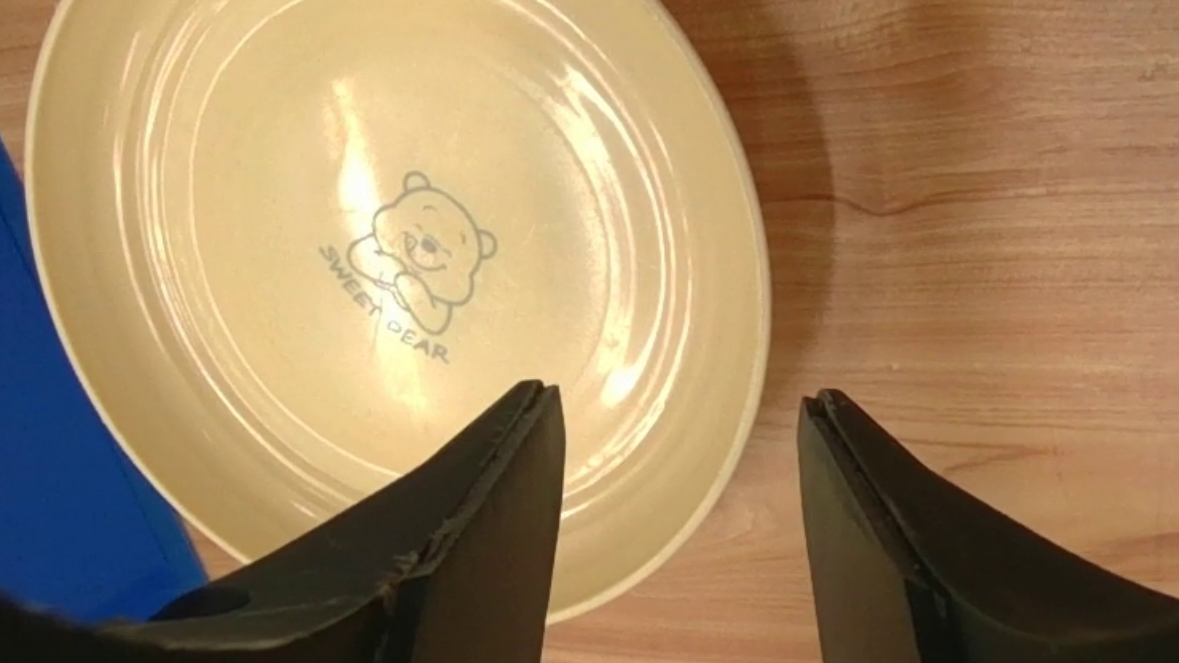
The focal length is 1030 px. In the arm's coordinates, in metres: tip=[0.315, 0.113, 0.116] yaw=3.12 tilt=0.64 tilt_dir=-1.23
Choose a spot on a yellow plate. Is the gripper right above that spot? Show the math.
Yellow plate: at (389, 185)
Going straight down, the gripper lands at: (768, 266)
Offset right in the image ≈ -0.101 m
Offset up in the image ≈ 0.010 m
Image right, in the arm's axes = (cos(yaw), sin(yaw)) = (cos(3.12), sin(3.12)) = (-1.000, 0.022)
Image up, in the arm's axes = (-sin(yaw), cos(yaw)) = (-0.022, -1.000)
Move = offset right × image right + offset up × image up = -0.101 × (-1.000, 0.022) + 0.010 × (-0.022, -1.000) = (0.101, -0.012) m
Target = tip + move = (0.315, 0.113) + (0.101, -0.012) = (0.416, 0.101) m
Length of the move = √(0.101² + (-0.012)²) = 0.102 m
Lined up (within 0.02 m)? 0.102 ≥ 0.02, so no
